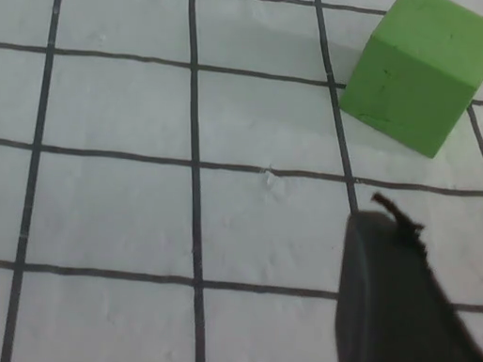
**Question:** Width across the green cube, please. (in meters) A rough figure will do. Format: JSON
**Answer:** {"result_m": 0.03}

**Question:** From where this photo was taken, how far away is the green cube in meters? A rough figure will do. Format: JSON
**Answer:** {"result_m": 0.26}

